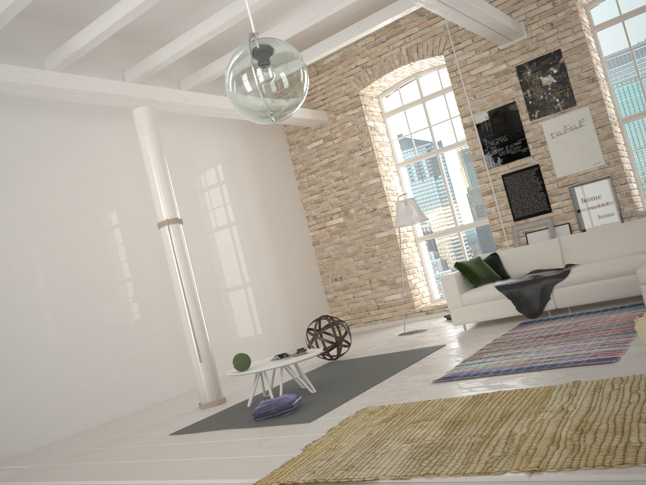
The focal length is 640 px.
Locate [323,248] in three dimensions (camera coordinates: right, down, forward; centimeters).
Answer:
(0, 11, 1101)

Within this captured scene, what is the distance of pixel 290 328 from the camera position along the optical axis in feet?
32.9

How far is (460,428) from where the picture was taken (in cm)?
351

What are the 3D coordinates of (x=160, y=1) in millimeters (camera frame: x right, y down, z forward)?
(-2009, -2986, 7821)

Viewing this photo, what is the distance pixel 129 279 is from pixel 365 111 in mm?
4842

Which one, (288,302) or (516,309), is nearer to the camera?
(516,309)

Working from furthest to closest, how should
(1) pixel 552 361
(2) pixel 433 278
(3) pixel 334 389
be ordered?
(2) pixel 433 278 → (3) pixel 334 389 → (1) pixel 552 361

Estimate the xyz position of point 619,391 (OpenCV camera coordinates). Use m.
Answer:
(1.55, 0.79, 3.58)

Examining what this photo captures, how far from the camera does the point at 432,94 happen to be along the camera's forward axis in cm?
1046

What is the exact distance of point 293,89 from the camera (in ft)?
12.0

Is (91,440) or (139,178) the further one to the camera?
(139,178)

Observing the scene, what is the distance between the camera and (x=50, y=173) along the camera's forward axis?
7004 mm

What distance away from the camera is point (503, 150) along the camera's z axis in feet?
30.5

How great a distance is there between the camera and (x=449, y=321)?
9024 millimetres

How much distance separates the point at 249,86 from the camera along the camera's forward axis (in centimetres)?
360

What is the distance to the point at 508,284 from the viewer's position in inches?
288

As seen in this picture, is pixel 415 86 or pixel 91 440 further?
pixel 415 86

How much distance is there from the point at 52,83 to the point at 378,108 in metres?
5.93

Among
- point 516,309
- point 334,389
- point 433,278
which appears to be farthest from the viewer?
point 433,278

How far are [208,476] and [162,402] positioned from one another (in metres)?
3.99

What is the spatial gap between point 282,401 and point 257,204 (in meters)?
5.53

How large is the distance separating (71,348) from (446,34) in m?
6.77

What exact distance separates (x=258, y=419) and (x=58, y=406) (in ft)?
8.88
